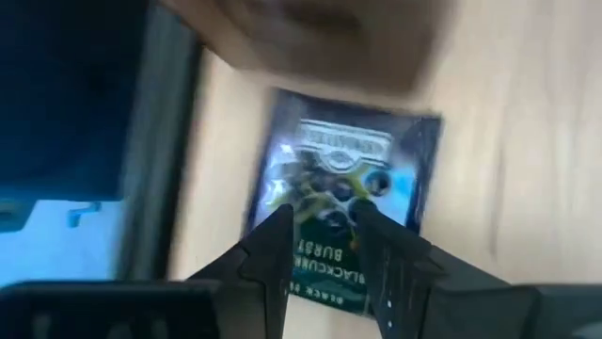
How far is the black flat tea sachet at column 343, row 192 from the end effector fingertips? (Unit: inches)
0.5
